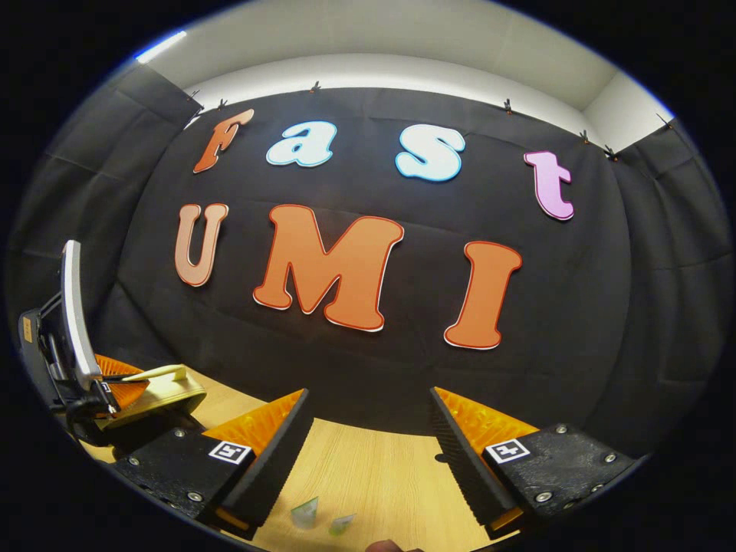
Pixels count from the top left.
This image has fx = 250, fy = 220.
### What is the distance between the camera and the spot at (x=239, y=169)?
0.619 meters

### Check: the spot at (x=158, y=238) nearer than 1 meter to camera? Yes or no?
yes

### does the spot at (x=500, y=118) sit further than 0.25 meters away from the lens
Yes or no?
yes

